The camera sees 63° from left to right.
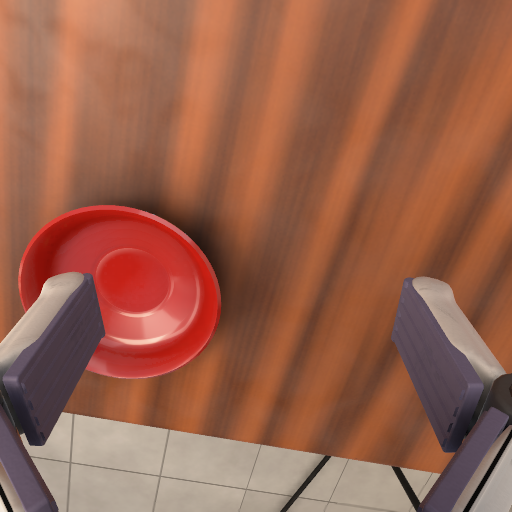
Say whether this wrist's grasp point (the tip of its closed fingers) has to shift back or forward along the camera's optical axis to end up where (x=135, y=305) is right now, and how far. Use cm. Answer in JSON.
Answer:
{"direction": "forward", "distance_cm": 12.1}

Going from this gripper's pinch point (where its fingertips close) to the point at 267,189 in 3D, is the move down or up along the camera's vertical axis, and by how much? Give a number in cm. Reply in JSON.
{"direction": "up", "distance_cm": 5.3}

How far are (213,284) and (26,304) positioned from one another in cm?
10.4

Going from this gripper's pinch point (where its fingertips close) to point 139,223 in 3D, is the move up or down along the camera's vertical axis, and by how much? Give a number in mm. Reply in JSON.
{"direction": "up", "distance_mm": 34}

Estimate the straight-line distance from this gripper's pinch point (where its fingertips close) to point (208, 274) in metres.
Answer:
0.089

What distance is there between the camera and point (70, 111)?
0.215 metres

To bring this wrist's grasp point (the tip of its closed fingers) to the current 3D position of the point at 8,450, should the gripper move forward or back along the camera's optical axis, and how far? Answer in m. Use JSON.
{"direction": "back", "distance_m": 0.059}

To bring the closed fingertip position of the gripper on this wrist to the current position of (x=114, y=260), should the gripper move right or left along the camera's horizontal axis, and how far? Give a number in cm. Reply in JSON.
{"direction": "left", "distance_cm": 8.0}

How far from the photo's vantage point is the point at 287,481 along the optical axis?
1.423 metres

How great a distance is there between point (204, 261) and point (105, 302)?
8.0 cm

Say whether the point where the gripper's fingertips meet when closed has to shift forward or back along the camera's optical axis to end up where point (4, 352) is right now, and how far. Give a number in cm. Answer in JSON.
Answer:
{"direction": "back", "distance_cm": 3.8}

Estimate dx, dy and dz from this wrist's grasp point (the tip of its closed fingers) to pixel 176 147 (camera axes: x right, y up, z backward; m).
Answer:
(-0.040, 0.074, -0.087)

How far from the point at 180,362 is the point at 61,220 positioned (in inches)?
4.09

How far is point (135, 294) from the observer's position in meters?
0.253

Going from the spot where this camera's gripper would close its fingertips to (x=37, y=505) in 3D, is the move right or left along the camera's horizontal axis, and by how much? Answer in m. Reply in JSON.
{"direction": "left", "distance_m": 0.033}

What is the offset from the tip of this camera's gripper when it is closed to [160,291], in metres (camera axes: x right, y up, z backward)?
(-0.056, -0.006, -0.117)

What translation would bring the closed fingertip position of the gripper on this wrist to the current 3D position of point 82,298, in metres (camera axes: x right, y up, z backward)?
(-0.048, 0.003, 0.014)

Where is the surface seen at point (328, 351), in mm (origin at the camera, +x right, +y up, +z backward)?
(49, -65, -280)

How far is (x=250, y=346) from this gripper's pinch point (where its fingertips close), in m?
0.149

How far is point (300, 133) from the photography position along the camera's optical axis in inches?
8.66
